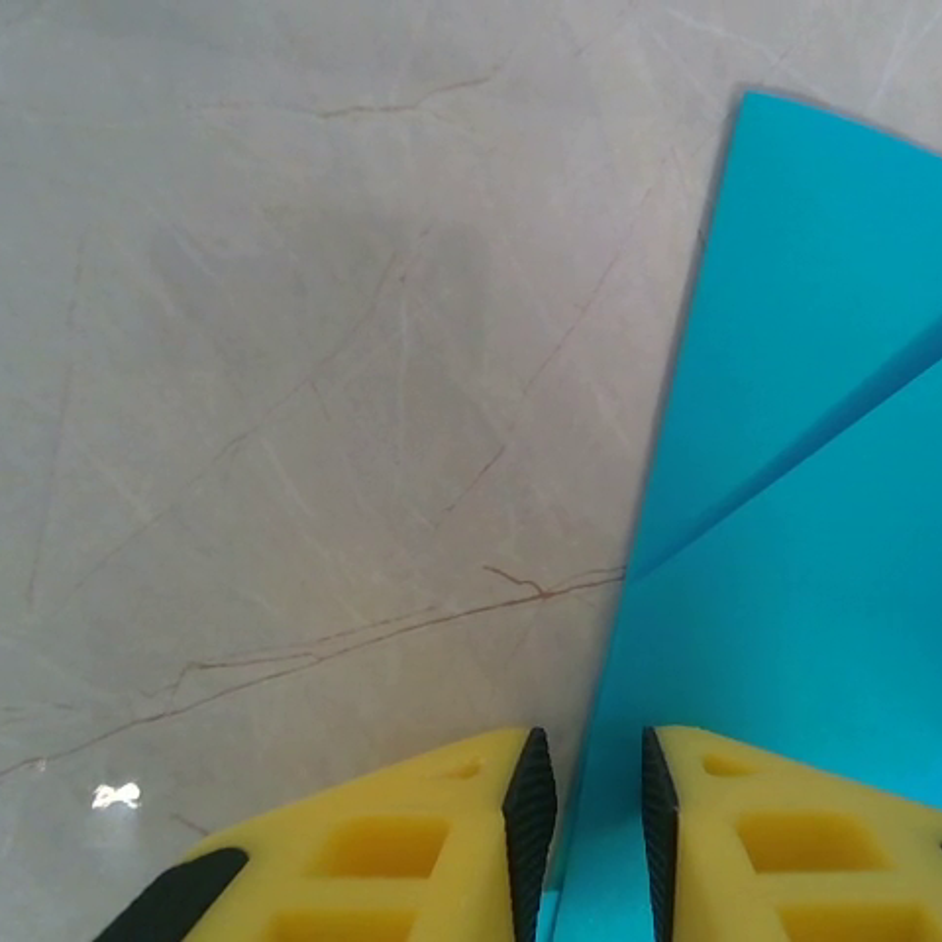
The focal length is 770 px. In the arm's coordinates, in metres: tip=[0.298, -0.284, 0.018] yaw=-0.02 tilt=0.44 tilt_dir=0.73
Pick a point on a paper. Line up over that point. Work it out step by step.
Paper: at (889, 530)
Spot straight below the gripper: (588, 762)
Error right in the image: about 0.039 m
Error up in the image: about 0.027 m
Image right, in the arm's axes = (cos(yaw), sin(yaw)) = (cos(-0.02), sin(-0.02)) = (1.000, -0.020)
Image up, in the arm's axes = (-sin(yaw), cos(yaw)) = (0.020, 1.000)
Move = error right * image right + error up * image up = 0.039 * (1.000, -0.020) + 0.027 * (0.020, 1.000) = (0.040, 0.026) m
New position = tip + move = (0.298, -0.284) + (0.040, 0.026) = (0.338, -0.258) m
Distance to move = sqrt(0.040^2 + 0.026^2) = 0.048 m
Lined up already (within 0.02 m)? 0.048 >= 0.02, so no
